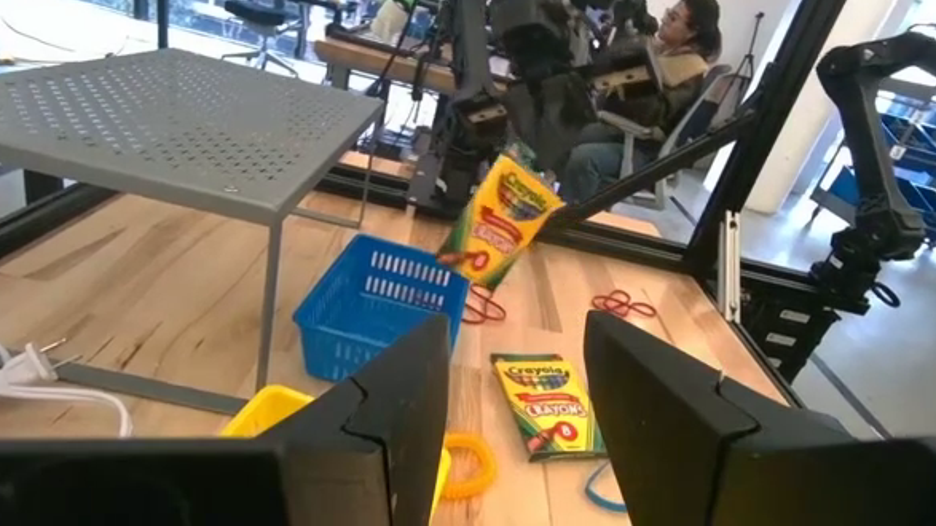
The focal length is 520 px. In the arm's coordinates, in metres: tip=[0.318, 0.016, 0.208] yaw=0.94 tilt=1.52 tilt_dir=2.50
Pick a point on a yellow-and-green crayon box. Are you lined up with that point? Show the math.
Yellow-and-green crayon box: at (549, 400)
Where the gripper would land if it went straight down: below the picture
Error right in the picture ≈ 0.095 m
Error up in the picture ≈ 0.241 m
Picture right, in the arm's axes = (cos(yaw), sin(yaw)) = (cos(0.94), sin(0.94)) = (0.590, 0.808)
Picture up, in the arm's axes = (-sin(yaw), cos(yaw)) = (-0.808, 0.590)
Move = error right × picture right + error up × picture up = 0.095 × (0.590, 0.808) + 0.241 × (-0.808, 0.590) = (-0.139, 0.219) m
New position = tip + move = (0.318, 0.016) + (-0.139, 0.219) = (0.179, 0.235) m
Length of the move = √((-0.139)² + 0.219²) = 0.259 m
Lined up (within 0.02 m)? 0.259 ≥ 0.02, so no
